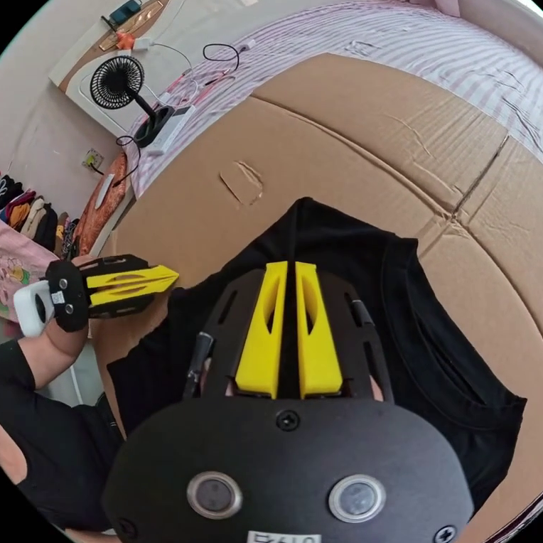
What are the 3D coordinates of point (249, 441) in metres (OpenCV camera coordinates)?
(-0.007, 0.044, 0.041)

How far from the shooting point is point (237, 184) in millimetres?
371

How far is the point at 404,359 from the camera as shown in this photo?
0.189m

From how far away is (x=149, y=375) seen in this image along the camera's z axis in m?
0.331

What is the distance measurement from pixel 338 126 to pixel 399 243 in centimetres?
26.7

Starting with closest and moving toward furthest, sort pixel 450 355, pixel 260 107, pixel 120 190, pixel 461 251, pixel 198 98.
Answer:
pixel 450 355 < pixel 461 251 < pixel 260 107 < pixel 198 98 < pixel 120 190

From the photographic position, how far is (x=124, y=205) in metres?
0.762

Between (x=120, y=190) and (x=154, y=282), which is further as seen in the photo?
(x=120, y=190)

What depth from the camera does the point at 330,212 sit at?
262mm

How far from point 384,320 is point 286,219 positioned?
0.627 ft

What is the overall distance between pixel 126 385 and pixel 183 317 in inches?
11.16

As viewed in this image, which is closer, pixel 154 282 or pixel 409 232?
pixel 409 232

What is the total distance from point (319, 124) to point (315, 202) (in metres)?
0.212

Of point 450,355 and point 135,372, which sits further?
point 135,372

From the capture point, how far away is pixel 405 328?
0.197 metres

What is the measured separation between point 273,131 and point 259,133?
0.111 feet

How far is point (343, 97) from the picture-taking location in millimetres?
322

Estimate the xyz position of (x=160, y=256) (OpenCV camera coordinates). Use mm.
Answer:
(-250, -31, 411)

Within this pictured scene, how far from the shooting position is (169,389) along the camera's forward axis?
306 millimetres

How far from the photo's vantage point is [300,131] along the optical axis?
34.5 centimetres

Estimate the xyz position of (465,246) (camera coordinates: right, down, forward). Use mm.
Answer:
(261, -32, 188)

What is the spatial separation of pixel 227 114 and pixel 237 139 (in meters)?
0.169

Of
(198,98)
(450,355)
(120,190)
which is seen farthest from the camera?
(120,190)
